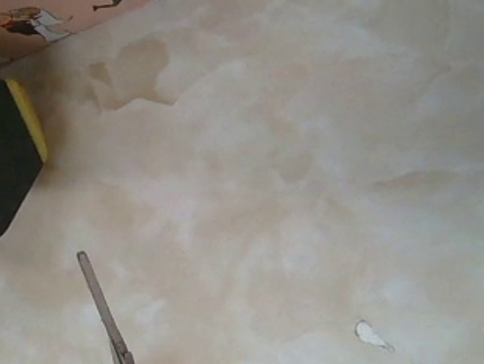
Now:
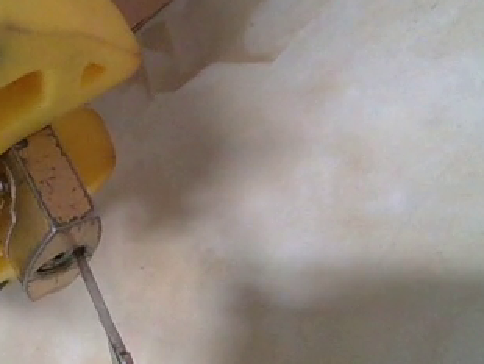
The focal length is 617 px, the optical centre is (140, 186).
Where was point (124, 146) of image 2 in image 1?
[86, 139]
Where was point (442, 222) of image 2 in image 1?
[251, 196]
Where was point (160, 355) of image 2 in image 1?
[125, 256]
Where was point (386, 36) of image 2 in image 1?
[228, 105]
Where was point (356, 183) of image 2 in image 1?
[216, 176]
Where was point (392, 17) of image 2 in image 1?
[230, 95]
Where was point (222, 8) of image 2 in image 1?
[141, 65]
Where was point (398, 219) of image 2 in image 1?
[234, 194]
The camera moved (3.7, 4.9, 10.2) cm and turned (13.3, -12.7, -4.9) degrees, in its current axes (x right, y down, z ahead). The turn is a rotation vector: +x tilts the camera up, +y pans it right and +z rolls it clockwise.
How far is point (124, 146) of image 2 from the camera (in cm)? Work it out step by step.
Same point in image 1: (86, 139)
Lens distortion: small
Without the rotation = (86, 139) rotated by (-13.3, 12.7, 4.9) degrees = (222, 285)
Parallax in y = 285 − 146 = 139 px
Pixels from centre = 285 − 186 = 99 px
Depth = (focal length × move down − pixels from centre × move ahead) ÷ parallax = (617 × 4.9 − 99 × 10.2) ÷ 139 = (3023.3 − 1009.8) ÷ 139 = 2013.5 ÷ 139 = 14.5 cm
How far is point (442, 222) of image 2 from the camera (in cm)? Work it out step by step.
Same point in image 1: (251, 196)
Lens distortion: small
Without the rotation = (251, 196) rotated by (-13.3, 12.7, 4.9) degrees = (400, 366)
Parallax in y = 366 − 222 = 144 px
Pixels from centre = 366 − 186 = 180 px
Depth = (focal length × move down − pixels from centre × move ahead) ÷ parallax = (617 × 4.9 − 180 × 10.2) ÷ 144 = (3023.3 − 1836) ÷ 144 = 1187.3 ÷ 144 = 8.2 cm
